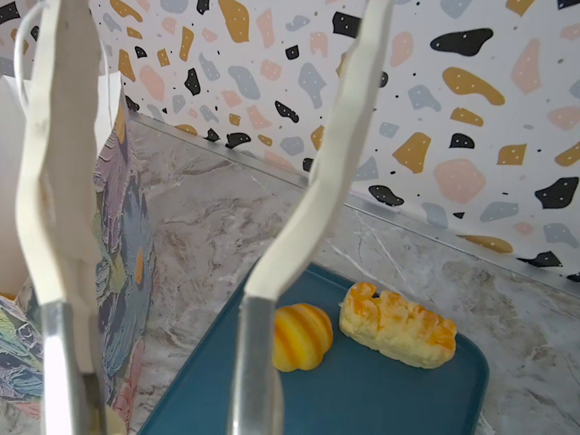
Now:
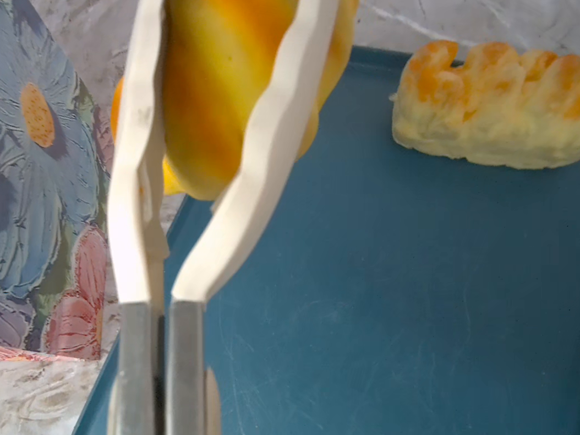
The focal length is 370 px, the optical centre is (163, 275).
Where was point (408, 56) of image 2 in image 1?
[350, 284]
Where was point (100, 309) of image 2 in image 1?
[134, 396]
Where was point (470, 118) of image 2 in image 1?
[380, 330]
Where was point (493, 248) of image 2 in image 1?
[391, 408]
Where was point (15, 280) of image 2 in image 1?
[111, 364]
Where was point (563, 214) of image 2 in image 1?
[429, 397]
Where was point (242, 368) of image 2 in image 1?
out of view
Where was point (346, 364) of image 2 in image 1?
out of view
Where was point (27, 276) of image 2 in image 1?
[115, 363]
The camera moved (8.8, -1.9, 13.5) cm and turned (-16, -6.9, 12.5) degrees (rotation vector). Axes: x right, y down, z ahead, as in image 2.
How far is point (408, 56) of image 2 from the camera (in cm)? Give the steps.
Match in image 1: (350, 284)
Lens distortion: small, but non-square pixels can throw off triangulation
Depth ≈ 27.6 cm
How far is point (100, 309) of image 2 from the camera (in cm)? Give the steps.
Match in image 1: (134, 396)
Lens distortion: small, but non-square pixels can throw off triangulation
Depth ≈ 31.4 cm
